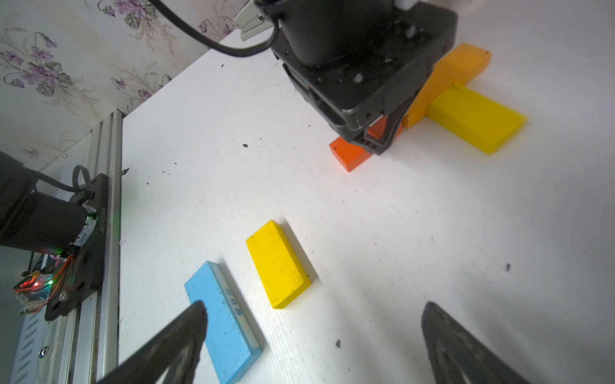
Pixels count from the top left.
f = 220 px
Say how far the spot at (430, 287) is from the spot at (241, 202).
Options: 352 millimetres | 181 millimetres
181 millimetres
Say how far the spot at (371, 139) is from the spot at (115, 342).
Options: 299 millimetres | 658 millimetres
299 millimetres
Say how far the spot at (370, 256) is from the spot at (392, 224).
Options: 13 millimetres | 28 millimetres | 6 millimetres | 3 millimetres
28 millimetres
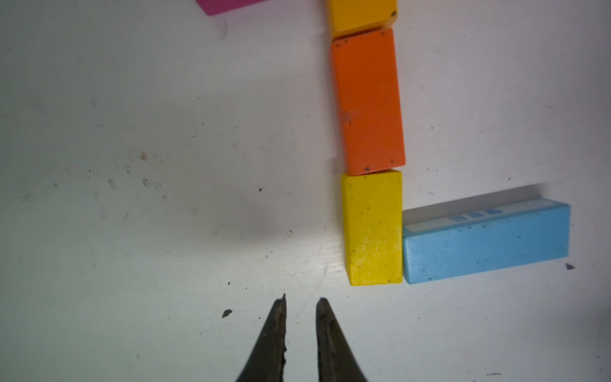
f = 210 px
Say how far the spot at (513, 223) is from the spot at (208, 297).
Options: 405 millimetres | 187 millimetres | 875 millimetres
187 millimetres
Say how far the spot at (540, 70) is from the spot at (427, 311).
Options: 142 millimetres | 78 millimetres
142 millimetres
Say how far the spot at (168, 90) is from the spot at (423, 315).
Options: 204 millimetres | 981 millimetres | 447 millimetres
204 millimetres
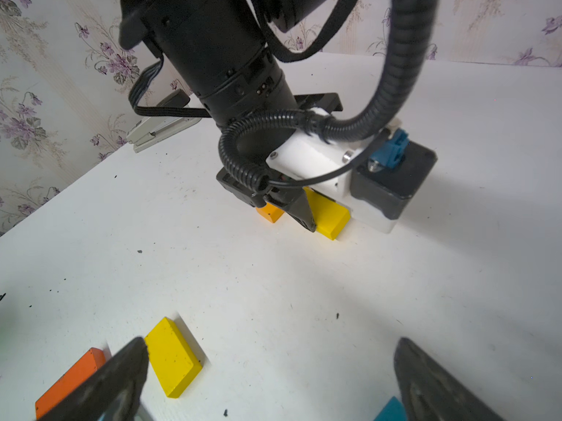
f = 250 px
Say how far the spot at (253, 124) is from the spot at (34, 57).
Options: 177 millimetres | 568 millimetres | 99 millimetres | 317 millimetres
568 millimetres
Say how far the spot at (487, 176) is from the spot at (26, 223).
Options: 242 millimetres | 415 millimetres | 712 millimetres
712 millimetres
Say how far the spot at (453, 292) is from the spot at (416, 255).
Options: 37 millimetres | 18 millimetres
37 millimetres
